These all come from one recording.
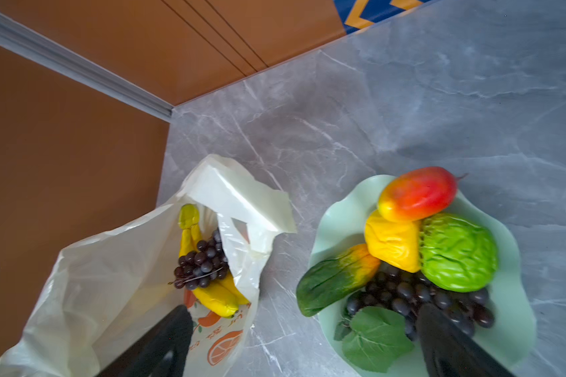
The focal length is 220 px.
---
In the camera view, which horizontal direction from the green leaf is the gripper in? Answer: left
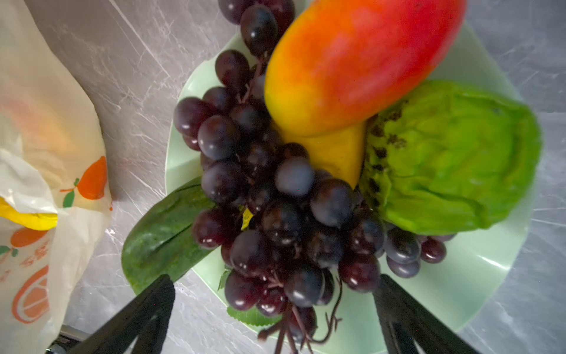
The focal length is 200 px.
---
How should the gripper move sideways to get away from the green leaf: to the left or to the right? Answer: right
